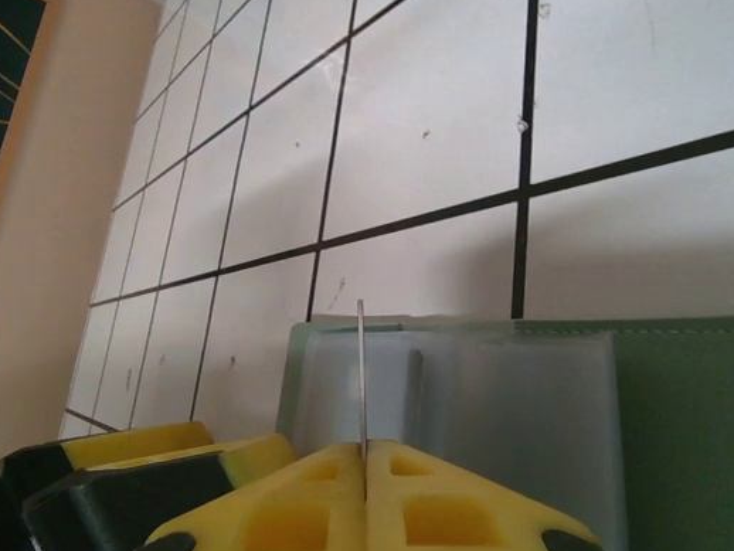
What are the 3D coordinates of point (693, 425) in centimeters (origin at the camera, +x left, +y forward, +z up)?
(-6.1, 10.6, -2.8)

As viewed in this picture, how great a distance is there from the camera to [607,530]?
0.107 m

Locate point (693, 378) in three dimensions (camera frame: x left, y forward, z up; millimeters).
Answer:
(-62, 108, -20)

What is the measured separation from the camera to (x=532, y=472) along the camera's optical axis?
0.411 feet

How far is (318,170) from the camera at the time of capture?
245 millimetres

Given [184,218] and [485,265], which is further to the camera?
[184,218]

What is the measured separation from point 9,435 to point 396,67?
21.44 inches

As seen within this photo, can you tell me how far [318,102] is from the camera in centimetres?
26.1

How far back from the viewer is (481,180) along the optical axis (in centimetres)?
16.7

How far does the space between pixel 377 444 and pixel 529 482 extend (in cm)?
5.3

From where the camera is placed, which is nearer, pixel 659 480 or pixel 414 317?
pixel 659 480

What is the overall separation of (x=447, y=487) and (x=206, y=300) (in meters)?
0.259

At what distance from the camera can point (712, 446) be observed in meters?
0.103

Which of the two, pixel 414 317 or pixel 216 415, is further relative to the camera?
pixel 216 415

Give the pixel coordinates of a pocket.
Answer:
[481, 391]

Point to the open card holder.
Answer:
(707, 419)

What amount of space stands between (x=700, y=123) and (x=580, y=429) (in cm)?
7.0

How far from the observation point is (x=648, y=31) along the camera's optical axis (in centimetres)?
13.5

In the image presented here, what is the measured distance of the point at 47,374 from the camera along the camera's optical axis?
56.4 cm
